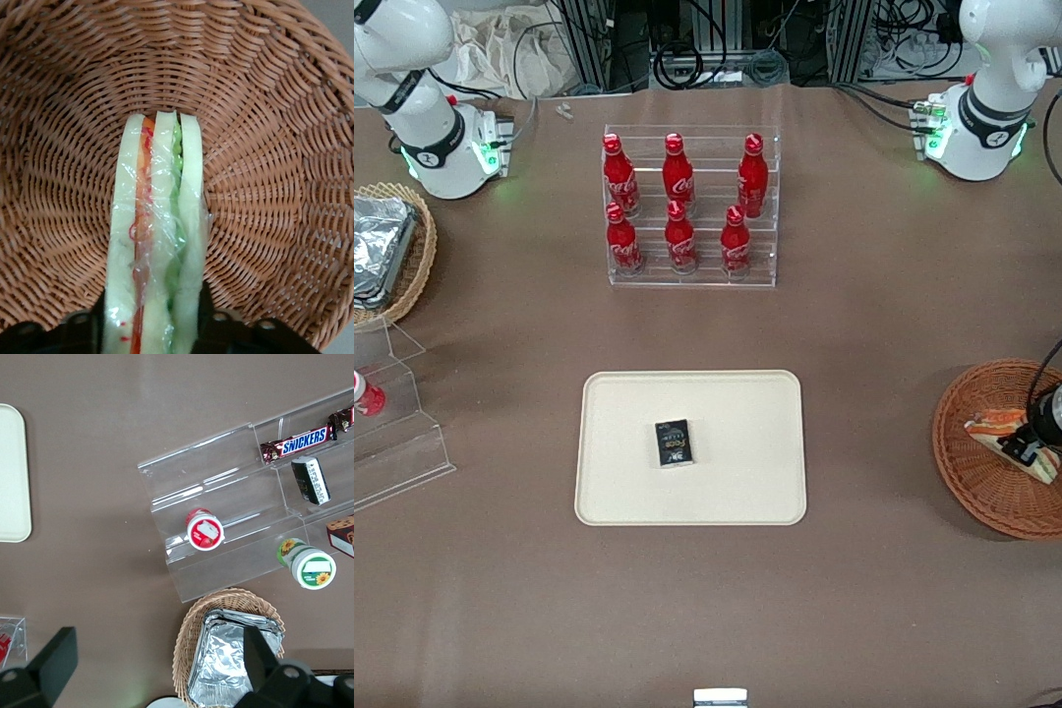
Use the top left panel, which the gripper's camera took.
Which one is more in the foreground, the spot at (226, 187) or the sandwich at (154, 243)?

the sandwich at (154, 243)

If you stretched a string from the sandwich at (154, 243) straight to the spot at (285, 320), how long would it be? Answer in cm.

13.5cm

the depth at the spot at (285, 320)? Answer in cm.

20.5cm

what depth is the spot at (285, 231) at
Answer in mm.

215mm

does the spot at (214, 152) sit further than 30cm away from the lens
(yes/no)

no

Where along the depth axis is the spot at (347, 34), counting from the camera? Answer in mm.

195mm

